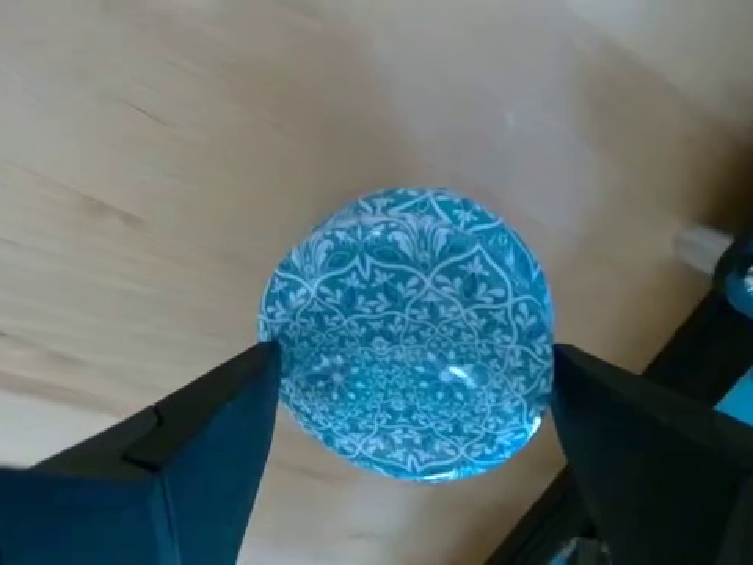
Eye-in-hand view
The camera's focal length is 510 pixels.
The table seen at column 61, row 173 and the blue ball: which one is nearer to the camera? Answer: The blue ball
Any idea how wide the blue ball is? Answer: About 5.8 centimeters
